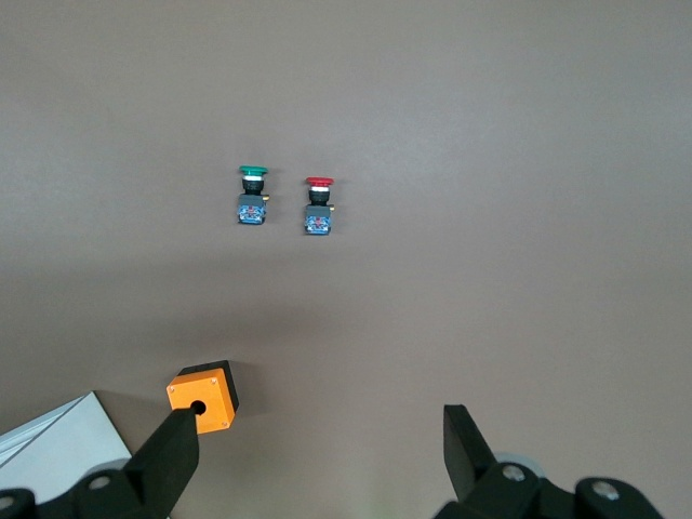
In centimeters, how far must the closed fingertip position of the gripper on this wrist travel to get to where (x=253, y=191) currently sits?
45.9

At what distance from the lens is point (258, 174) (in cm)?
56.8

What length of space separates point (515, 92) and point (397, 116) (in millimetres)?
170

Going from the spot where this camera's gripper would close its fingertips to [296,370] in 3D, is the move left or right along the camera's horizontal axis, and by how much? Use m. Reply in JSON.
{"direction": "left", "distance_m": 0.068}

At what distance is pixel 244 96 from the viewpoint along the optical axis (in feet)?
1.880

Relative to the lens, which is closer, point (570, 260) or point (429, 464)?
point (570, 260)

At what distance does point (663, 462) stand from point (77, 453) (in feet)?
2.940

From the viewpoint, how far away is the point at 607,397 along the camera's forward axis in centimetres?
66.8

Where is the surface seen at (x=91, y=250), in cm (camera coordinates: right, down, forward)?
(-37.2, -1.6, 60.0)

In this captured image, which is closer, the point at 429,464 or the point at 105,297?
the point at 105,297

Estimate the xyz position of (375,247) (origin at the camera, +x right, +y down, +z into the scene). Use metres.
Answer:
(0.040, -0.021, 0.615)

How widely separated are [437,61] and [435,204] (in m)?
0.197

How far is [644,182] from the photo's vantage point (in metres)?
0.612

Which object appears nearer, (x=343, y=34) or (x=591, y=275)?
(x=343, y=34)

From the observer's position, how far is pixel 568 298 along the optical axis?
2.094ft

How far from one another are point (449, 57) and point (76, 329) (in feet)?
2.185

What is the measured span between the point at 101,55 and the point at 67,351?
427 millimetres

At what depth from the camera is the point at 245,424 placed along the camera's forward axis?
0.653 metres

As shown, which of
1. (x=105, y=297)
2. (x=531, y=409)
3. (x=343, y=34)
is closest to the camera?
(x=343, y=34)

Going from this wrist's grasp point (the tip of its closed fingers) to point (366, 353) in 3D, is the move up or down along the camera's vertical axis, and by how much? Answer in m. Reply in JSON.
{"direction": "down", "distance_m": 0.081}

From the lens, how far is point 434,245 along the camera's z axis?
618mm

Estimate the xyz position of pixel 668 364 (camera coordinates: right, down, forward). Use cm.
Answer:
(51.2, 16.6, 66.2)

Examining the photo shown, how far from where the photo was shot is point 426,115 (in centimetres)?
58.6

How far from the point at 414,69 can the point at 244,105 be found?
239 mm

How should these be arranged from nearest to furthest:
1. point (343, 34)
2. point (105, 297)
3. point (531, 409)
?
point (343, 34)
point (105, 297)
point (531, 409)

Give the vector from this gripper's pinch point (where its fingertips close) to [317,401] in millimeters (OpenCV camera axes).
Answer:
(-38, 159, 488)

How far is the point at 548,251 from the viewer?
625 mm
